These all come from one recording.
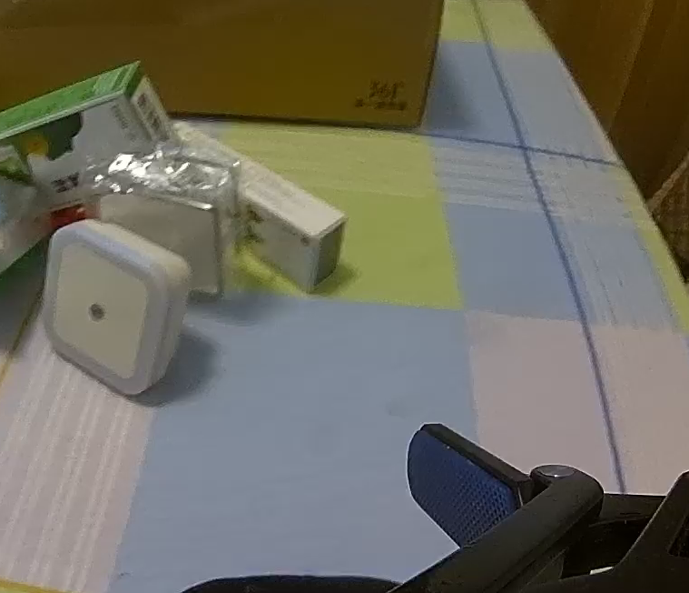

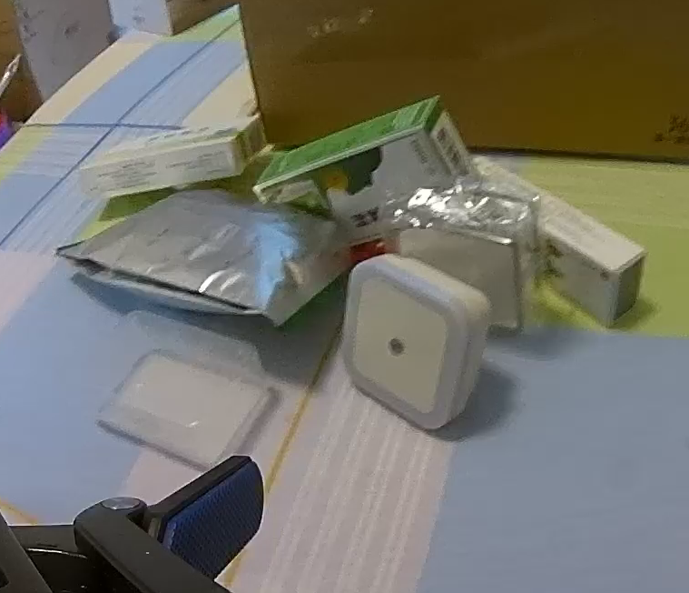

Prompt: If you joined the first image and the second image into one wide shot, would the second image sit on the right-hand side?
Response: no

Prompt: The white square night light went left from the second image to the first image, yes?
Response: yes

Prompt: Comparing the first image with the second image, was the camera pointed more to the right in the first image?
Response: yes

